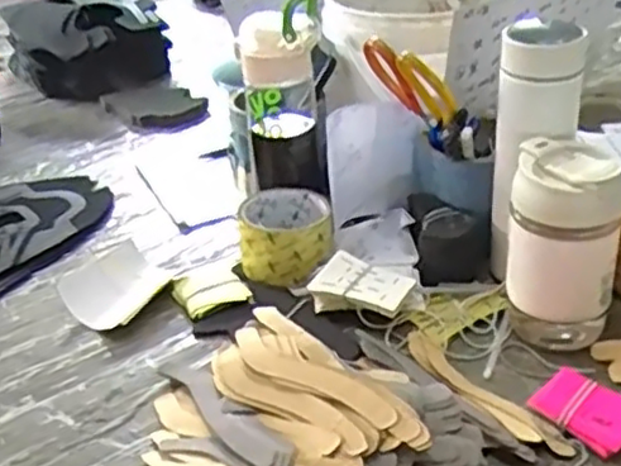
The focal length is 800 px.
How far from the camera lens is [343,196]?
77.7 cm

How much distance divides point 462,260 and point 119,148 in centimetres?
52.4

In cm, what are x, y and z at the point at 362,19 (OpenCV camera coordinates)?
(5.1, -21.0, 79.2)

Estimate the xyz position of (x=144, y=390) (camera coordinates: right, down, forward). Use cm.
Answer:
(-13.1, 12.4, 63.7)

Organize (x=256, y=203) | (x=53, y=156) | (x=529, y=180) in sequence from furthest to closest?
(x=53, y=156) → (x=256, y=203) → (x=529, y=180)

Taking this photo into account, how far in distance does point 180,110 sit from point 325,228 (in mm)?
460

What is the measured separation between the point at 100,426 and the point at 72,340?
4.57 inches

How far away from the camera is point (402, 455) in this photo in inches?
21.15

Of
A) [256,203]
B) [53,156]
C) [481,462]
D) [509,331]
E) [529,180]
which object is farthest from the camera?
[53,156]

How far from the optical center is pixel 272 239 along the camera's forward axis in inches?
28.44

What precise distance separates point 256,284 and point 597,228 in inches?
12.34

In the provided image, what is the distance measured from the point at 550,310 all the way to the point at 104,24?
2.646ft

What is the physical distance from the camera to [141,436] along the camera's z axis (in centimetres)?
59.7

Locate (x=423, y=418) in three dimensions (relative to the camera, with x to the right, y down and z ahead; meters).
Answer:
(0.078, 0.128, 0.552)

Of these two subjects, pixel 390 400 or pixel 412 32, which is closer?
pixel 390 400

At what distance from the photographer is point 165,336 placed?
0.695 metres

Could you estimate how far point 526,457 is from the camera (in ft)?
1.782

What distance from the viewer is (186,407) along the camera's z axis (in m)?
0.613

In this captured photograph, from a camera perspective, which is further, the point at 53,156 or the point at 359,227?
the point at 53,156

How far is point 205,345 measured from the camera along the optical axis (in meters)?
0.684

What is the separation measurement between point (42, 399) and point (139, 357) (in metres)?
0.082

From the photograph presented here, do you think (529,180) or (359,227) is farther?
(359,227)

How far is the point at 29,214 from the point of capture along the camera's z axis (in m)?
0.889
